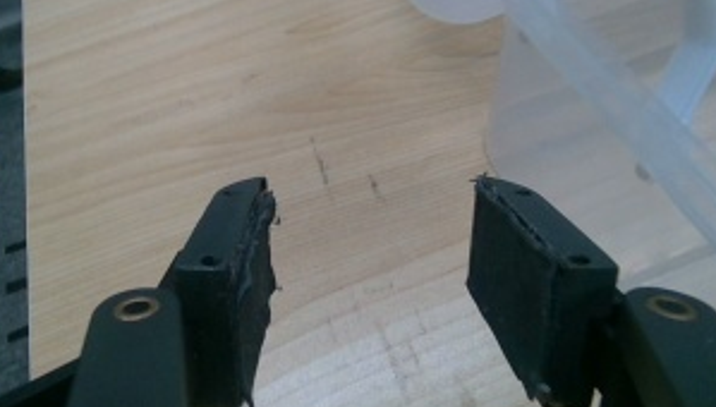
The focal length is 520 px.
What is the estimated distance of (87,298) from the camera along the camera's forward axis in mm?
230

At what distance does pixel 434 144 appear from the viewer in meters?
0.257

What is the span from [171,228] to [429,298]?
4.91 inches

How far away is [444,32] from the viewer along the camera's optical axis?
0.964 ft

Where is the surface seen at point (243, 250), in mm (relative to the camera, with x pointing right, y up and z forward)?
(-18, -7, 81)

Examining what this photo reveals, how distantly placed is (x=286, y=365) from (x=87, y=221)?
0.413ft

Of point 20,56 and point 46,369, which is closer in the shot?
point 46,369

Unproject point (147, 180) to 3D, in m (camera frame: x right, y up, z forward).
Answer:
(-0.108, 0.012, 0.259)

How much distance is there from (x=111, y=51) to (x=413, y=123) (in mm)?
193

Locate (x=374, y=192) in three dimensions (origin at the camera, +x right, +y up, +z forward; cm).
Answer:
(0.7, 0.5, 24.6)

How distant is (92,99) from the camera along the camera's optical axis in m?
0.290

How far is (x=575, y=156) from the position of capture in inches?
7.82

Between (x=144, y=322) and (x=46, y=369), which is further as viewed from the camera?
(x=46, y=369)

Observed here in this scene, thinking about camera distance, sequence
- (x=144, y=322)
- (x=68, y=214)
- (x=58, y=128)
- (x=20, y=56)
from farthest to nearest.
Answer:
(x=20, y=56)
(x=58, y=128)
(x=68, y=214)
(x=144, y=322)

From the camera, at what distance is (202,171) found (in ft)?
0.852

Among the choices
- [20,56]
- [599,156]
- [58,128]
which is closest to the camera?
[599,156]

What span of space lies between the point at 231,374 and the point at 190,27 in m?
0.285

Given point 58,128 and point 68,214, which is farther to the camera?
point 58,128

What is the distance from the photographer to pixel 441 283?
0.222m

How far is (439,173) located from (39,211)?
20.2 centimetres

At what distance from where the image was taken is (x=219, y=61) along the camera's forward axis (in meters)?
0.297

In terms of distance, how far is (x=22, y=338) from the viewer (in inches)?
33.72

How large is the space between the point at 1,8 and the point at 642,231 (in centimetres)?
153.1
